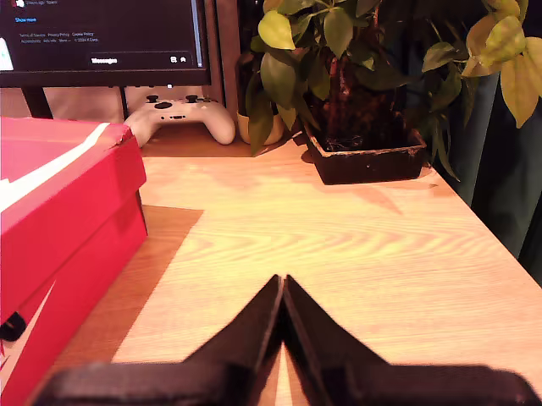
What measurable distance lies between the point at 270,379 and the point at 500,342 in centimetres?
23.2

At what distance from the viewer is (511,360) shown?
254 mm

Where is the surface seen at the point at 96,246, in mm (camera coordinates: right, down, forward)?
(-133, 33, 289)

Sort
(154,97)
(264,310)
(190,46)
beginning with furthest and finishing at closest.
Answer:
(154,97)
(190,46)
(264,310)

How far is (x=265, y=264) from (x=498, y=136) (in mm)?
436

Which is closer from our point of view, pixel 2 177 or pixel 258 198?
pixel 2 177

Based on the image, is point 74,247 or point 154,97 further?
point 154,97

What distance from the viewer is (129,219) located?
33.1 centimetres

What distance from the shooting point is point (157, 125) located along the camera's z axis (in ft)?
1.83

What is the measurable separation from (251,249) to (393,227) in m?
0.14

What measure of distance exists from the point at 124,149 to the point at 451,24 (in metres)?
0.33

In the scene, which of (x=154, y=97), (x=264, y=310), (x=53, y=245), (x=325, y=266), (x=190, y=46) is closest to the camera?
(x=264, y=310)

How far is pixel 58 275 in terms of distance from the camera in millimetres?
250

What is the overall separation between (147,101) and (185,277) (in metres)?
0.35

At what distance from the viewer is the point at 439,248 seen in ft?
1.15

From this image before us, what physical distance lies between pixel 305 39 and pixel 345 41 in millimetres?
52

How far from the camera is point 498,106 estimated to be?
0.54m

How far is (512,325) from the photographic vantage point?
278 millimetres

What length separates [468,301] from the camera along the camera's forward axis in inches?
11.71

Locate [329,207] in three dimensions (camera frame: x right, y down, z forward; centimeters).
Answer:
(5.8, 0.5, 41.1)

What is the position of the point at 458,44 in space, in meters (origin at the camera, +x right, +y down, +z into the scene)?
(0.178, -0.156, 0.379)

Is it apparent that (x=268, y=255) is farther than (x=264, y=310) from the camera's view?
Yes

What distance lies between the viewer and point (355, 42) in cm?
40.6
